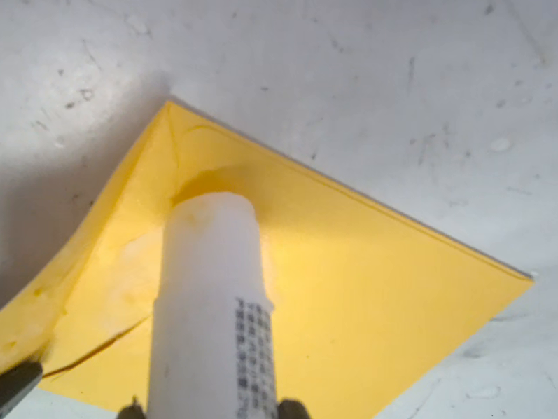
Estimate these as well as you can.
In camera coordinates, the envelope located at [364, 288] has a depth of one hundred forty millimetres.
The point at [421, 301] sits one hundred forty-five millimetres from the camera.
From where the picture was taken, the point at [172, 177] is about one hundred nine millimetres away.
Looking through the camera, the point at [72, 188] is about one hundred nine millimetres away.
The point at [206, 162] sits one hundred eight millimetres from the camera.
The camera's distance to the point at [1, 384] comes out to one hundred twenty-three millimetres.
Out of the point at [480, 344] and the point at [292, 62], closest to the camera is the point at [292, 62].
